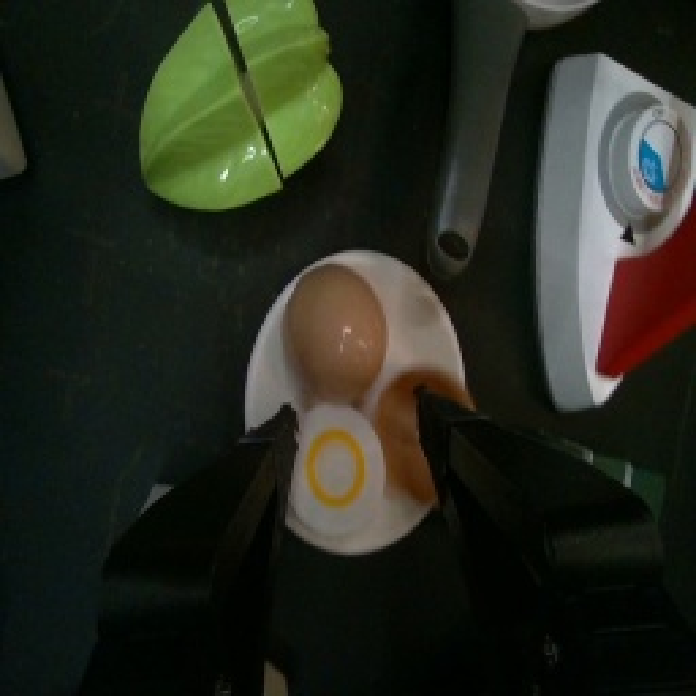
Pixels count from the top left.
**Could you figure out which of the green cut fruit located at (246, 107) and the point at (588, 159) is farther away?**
the point at (588, 159)

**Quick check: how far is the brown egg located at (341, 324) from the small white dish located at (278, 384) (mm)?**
39mm

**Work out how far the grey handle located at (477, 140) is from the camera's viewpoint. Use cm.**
16.3cm

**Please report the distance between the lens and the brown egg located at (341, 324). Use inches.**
6.2in

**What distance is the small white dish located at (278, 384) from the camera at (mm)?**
181mm

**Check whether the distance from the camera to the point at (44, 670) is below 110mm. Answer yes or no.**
no

